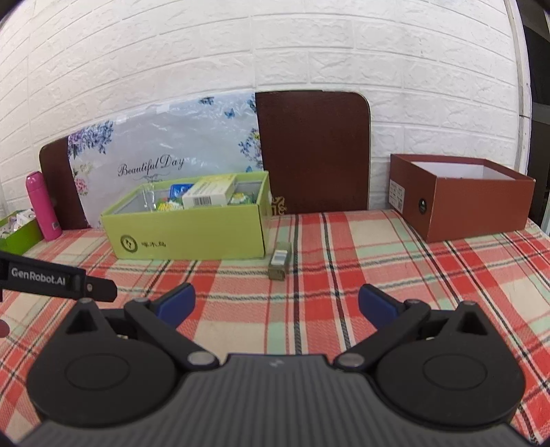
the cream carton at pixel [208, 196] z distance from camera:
13.8 in
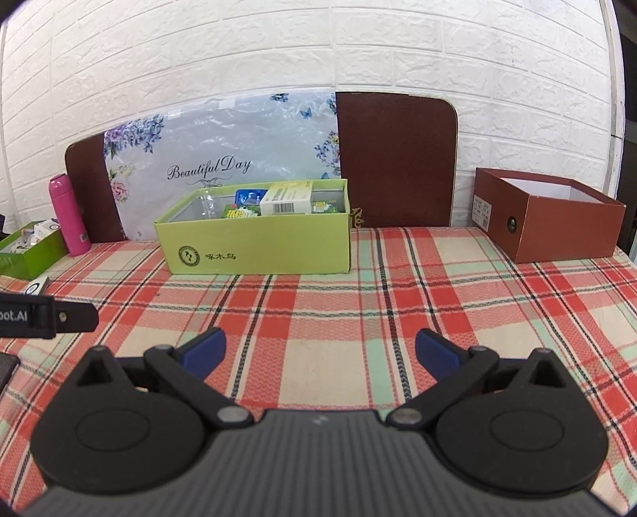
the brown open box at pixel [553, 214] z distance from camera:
13.2 in
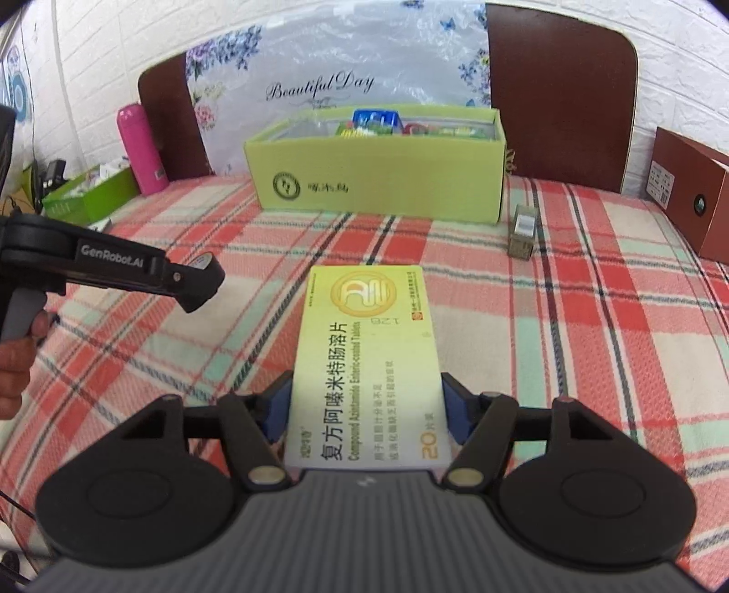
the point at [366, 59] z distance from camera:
14.6 in
